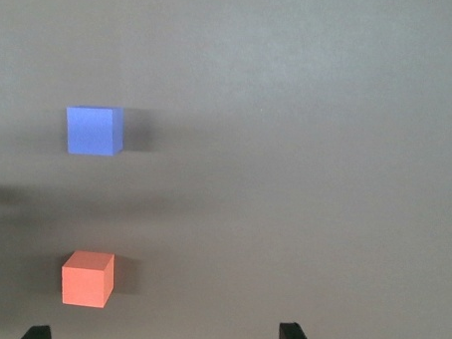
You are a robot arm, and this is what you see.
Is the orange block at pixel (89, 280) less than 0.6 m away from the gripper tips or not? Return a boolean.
true

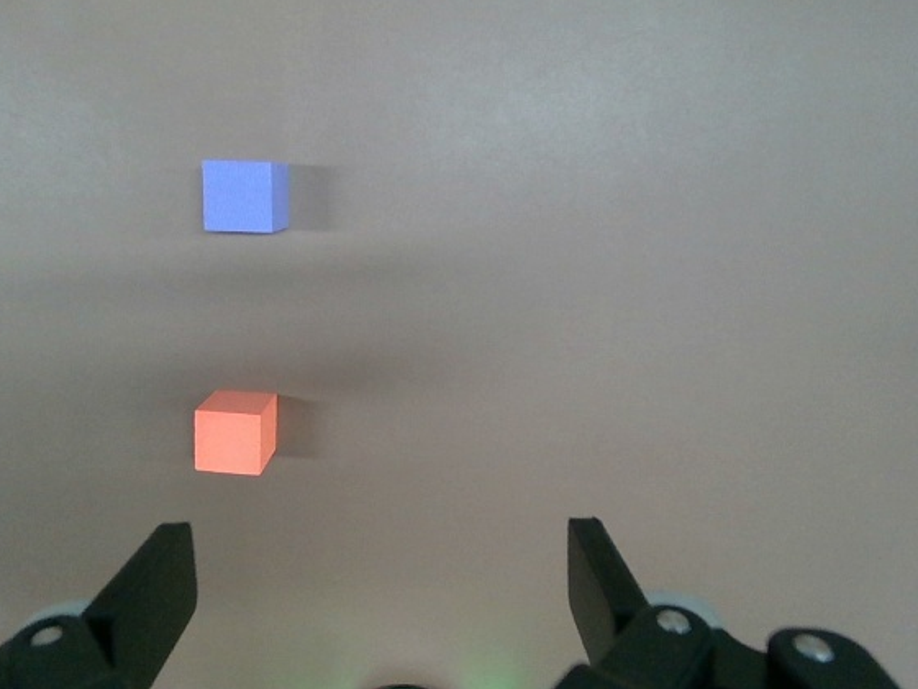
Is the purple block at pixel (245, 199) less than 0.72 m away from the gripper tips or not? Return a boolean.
true

